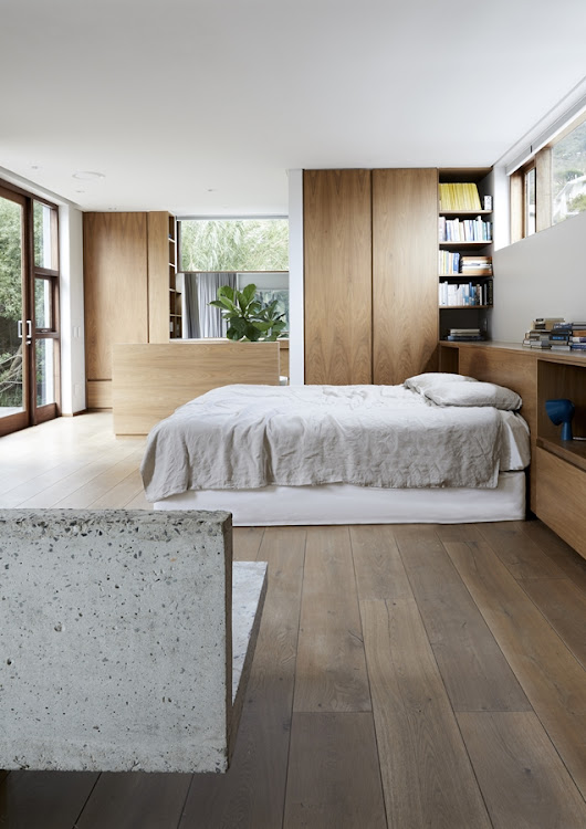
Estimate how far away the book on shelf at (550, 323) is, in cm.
430.5
